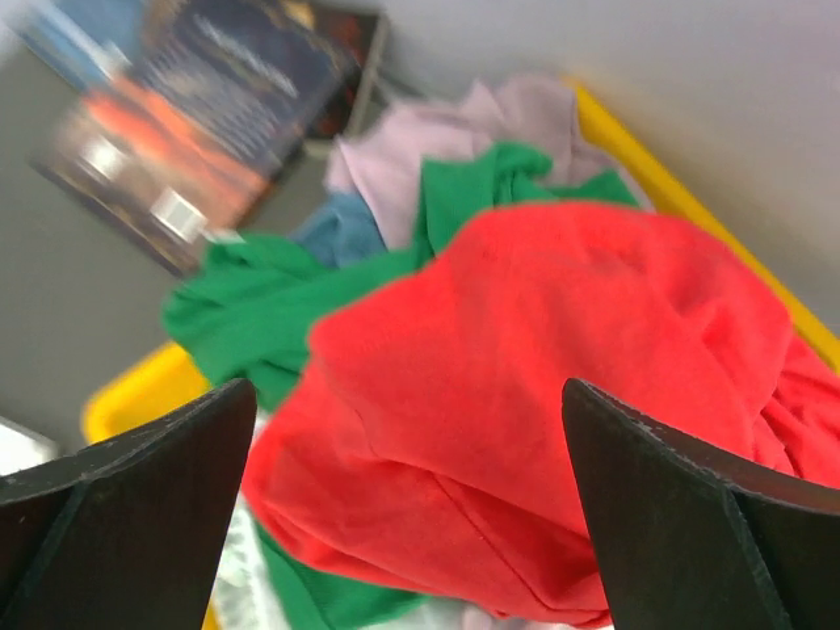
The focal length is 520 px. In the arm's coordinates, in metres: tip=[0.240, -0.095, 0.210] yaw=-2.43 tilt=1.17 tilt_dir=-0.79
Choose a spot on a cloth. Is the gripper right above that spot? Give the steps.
Cloth: pixel (532, 110)
Going straight down, the gripper lands at: (426, 407)
Error right in the image ≈ 0.055 m
Error up in the image ≈ 0.189 m
Image right, in the arm's axes = (cos(yaw), sin(yaw)) = (cos(-2.43), sin(-2.43)) = (-0.757, -0.653)
Image up, in the arm's axes = (-sin(yaw), cos(yaw)) = (0.653, -0.757)
Move = error right · image right + error up · image up = 0.055 · (-0.757, -0.653) + 0.189 · (0.653, -0.757) = (0.082, -0.179) m
New position = tip + move = (0.240, -0.095) + (0.082, -0.179) = (0.322, -0.274) m
Distance to move = √(0.082² + (-0.179)²) = 0.197 m
Lined up (within 0.02 m)? 0.197 ≥ 0.02, so no
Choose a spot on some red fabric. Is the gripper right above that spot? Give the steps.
Red fabric: pixel (412, 466)
Going straight down, the gripper lands at: (426, 407)
Error right in the image ≈ -0.006 m
Error up in the image ≈ -0.021 m
Image right, in the arm's axes = (cos(yaw), sin(yaw)) = (cos(-2.43), sin(-2.43)) = (-0.757, -0.653)
Image up, in the arm's axes = (-sin(yaw), cos(yaw)) = (0.653, -0.757)
Move = error right · image right + error up · image up = -0.006 · (-0.757, -0.653) + (-0.021) · (0.653, -0.757) = (-0.009, 0.020) m
New position = tip + move = (0.240, -0.095) + (-0.009, 0.020) = (0.231, -0.075) m
Distance to move = √((-0.009)² + 0.020²) = 0.022 m
Lined up (within 0.02 m)? 0.022 ≥ 0.02, so no
